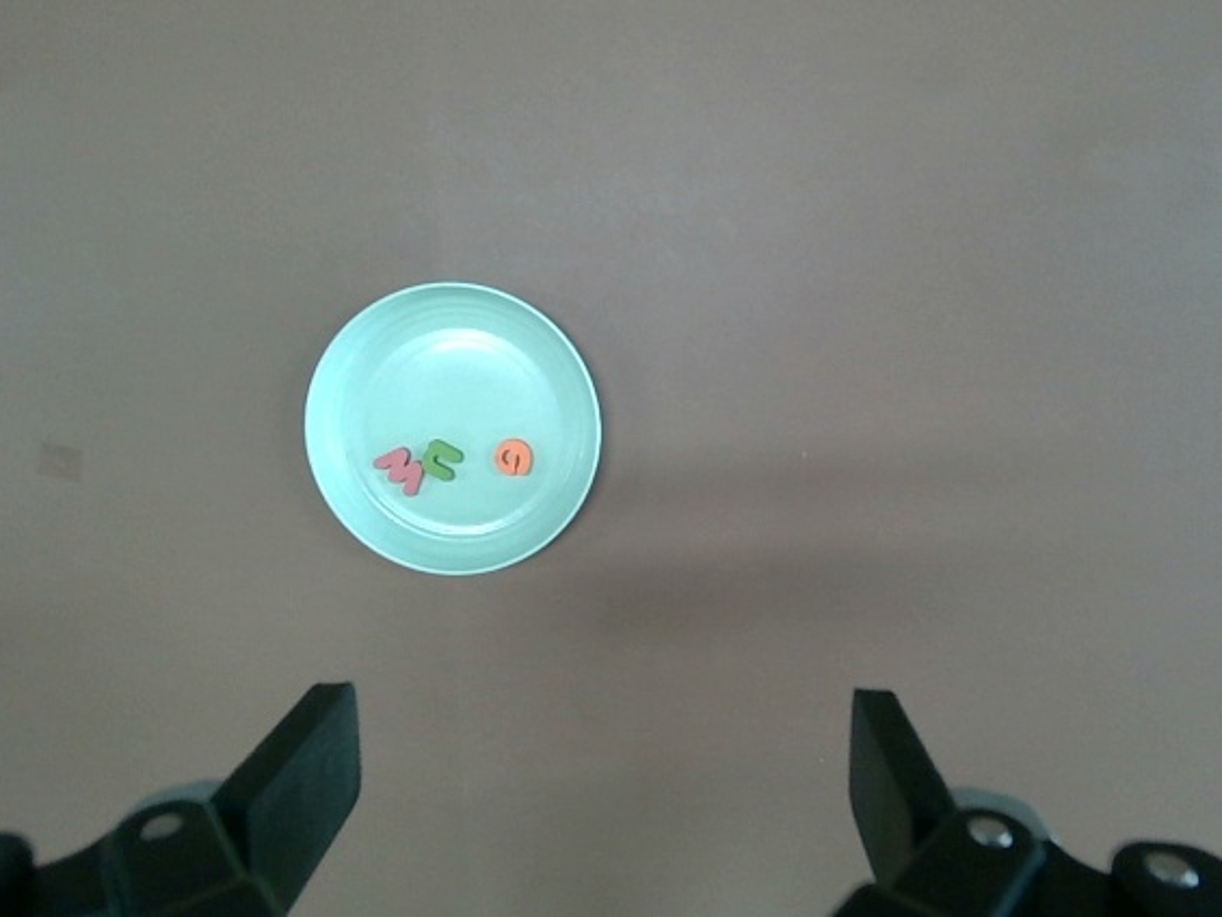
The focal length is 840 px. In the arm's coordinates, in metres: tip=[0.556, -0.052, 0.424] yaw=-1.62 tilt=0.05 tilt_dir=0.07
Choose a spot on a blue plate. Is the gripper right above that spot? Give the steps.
Blue plate: pixel (453, 403)
Where the gripper would land: (649, 443)
Error right in the image ≈ -0.136 m
Error up in the image ≈ 0.031 m
Image right, in the arm's axes = (cos(yaw), sin(yaw)) = (cos(-1.62), sin(-1.62)) = (-0.049, -0.999)
Image up, in the arm's axes = (-sin(yaw), cos(yaw)) = (0.999, -0.049)
Move = error right × image right + error up × image up = -0.136 × (-0.049, -0.999) + 0.031 × (0.999, -0.049) = (0.038, 0.134) m
New position = tip + move = (0.556, -0.052) + (0.038, 0.134) = (0.594, 0.082) m
Length of the move = √(0.038² + 0.134²) = 0.139 m
Lined up (within 0.02 m)? 0.139 ≥ 0.02, so no
